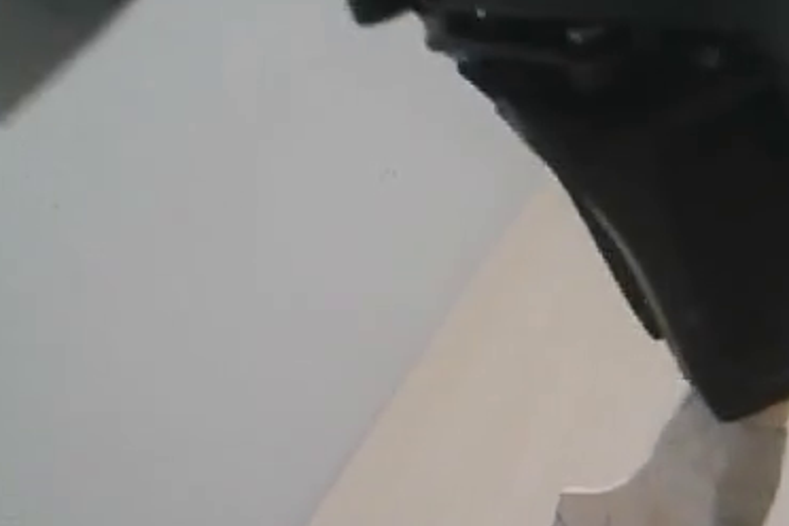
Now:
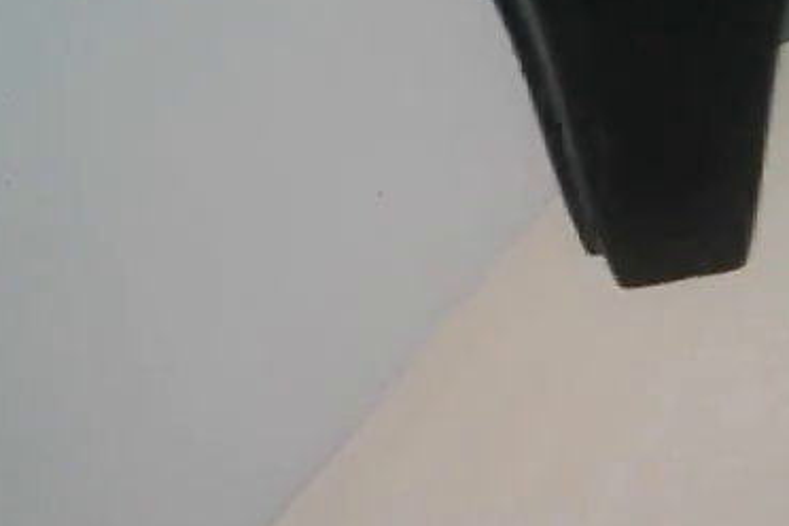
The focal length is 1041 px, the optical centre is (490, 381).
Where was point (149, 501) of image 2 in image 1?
[221, 477]
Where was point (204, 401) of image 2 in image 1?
[257, 382]
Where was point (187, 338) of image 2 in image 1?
[235, 327]
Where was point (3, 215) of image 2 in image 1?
[60, 236]
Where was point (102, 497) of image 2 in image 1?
[180, 477]
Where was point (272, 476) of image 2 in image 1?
[326, 443]
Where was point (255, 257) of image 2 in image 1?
[286, 245]
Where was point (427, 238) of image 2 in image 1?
[441, 206]
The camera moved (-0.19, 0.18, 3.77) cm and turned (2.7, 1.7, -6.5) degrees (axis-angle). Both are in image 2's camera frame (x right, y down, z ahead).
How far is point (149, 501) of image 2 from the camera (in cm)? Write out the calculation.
Match in image 1: (221, 477)
Lens distortion: small
With the camera's turn undone = (221, 477) rotated by (-2.7, -1.7, 6.5) degrees = (174, 494)
Parallax in x = 174 - 149 = 25 px
Pixels from centre = 174 - 490 = -316 px
Depth = (focal length * move right - pixels from centre * move ahead) / parallax = (1041 * (-0.19) - (-316) * 3.77) / 25 = (-197.79 - (-1191.32)) / 25 = 993.53 / 25 = 39.7 cm
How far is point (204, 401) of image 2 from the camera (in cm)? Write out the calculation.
Match in image 1: (257, 382)
Lens distortion: small
With the camera's turn undone = (257, 382) rotated by (-2.7, -1.7, 6.5) degrees = (223, 403)
Parallax in x = 223 - 204 = 19 px
Pixels from centre = 223 - 490 = -267 px
Depth = (focal length * move right - pixels from centre * move ahead) / parallax = (1041 * (-0.19) - (-267) * 3.77) / 19 = (-197.79 - (-1006.59)) / 19 = 808.8 / 19 = 42.6 cm
